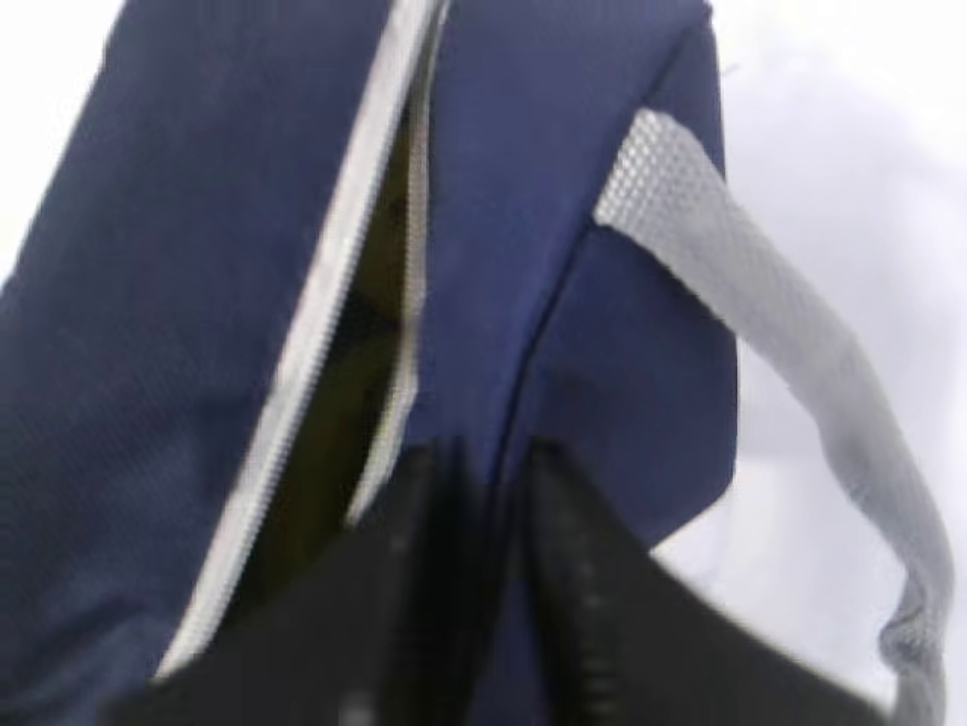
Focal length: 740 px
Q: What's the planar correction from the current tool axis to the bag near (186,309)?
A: 54 millimetres left / 21 millimetres up
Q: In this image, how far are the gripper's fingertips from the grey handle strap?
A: approximately 55 millimetres
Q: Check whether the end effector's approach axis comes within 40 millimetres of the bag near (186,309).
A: no
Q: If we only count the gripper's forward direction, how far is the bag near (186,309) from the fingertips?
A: approximately 30 millimetres
